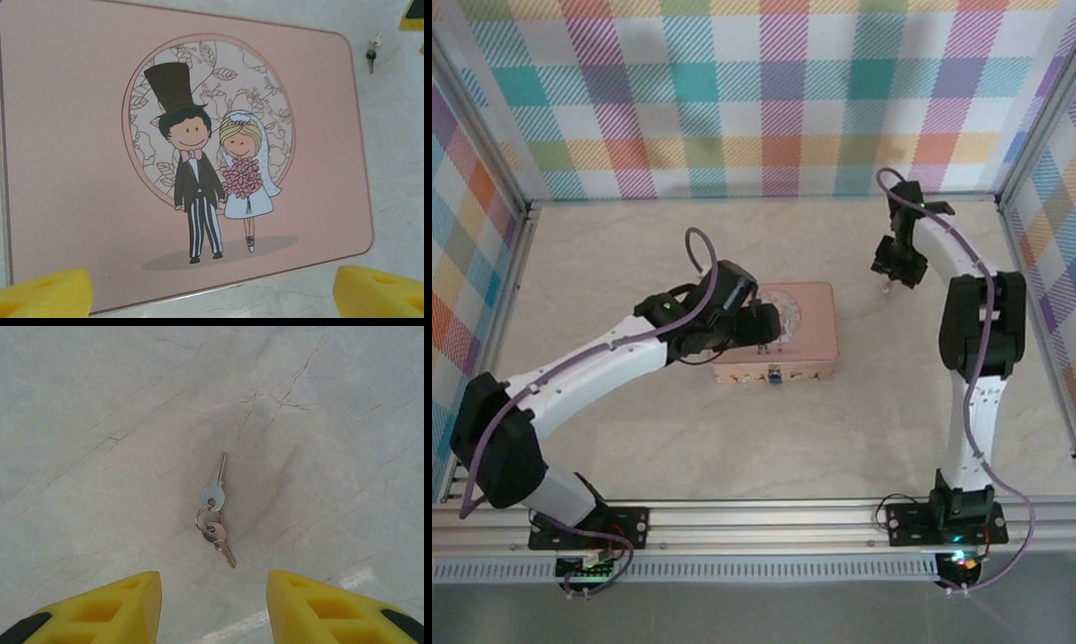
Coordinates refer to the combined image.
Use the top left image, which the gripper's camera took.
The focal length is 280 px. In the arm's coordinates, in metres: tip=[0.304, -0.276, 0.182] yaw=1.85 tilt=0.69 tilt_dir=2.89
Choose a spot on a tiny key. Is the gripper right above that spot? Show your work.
Tiny key: pixel (372, 56)
Where the gripper would land: (160, 252)
Error right in the picture ≈ 0.283 m
Error up in the picture ≈ 0.215 m
Picture right, in the arm's axes = (cos(yaw), sin(yaw)) = (cos(1.85), sin(1.85)) = (-0.276, 0.961)
Picture up, in the arm's axes = (-sin(yaw), cos(yaw)) = (-0.961, -0.276)
Move = error right × picture right + error up × picture up = 0.283 × (-0.276, 0.961) + 0.215 × (-0.961, -0.276) = (-0.285, 0.213) m
Target = tip + move = (0.304, -0.276) + (-0.285, 0.213) = (0.019, -0.063) m
Distance to move = √((-0.285)² + 0.213²) = 0.356 m
Lined up (within 0.02 m)? 0.356 ≥ 0.02, so no
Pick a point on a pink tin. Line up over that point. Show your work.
Pink tin: pixel (69, 144)
Where the gripper would land: (160, 252)
Error right in the picture ≈ -0.050 m
Error up in the picture ≈ 0.059 m
Picture right, in the arm's axes = (cos(yaw), sin(yaw)) = (cos(1.85), sin(1.85)) = (-0.276, 0.961)
Picture up, in the arm's axes = (-sin(yaw), cos(yaw)) = (-0.961, -0.276)
Move = error right × picture right + error up × picture up = -0.050 × (-0.276, 0.961) + 0.059 × (-0.961, -0.276) = (-0.043, -0.064) m
Target = tip + move = (0.304, -0.276) + (-0.043, -0.064) = (0.261, -0.340) m
Distance to move = √((-0.043)² + (-0.064)²) = 0.077 m
Lined up before the move (within 0.02 m)? 0.077 ≥ 0.02, so no
